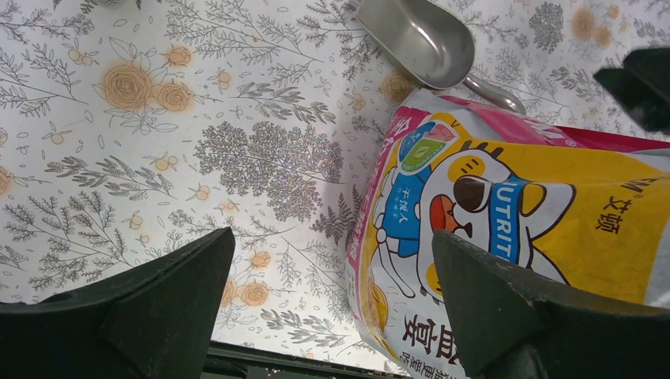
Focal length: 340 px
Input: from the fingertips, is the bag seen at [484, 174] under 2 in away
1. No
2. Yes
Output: 1
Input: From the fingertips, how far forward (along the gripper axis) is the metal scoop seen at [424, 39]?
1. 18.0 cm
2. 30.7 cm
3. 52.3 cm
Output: 2
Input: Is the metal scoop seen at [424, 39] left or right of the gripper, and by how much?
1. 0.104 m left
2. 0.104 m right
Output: 2
